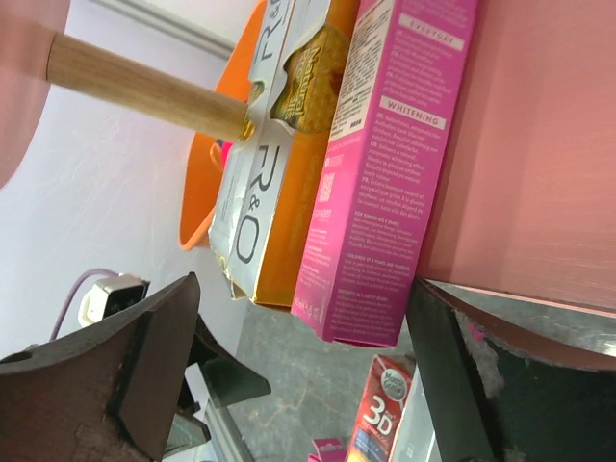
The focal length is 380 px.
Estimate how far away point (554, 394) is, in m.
0.061
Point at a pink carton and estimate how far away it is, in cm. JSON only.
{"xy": [409, 45], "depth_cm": 13.2}
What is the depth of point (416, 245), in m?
0.139
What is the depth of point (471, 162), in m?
0.132
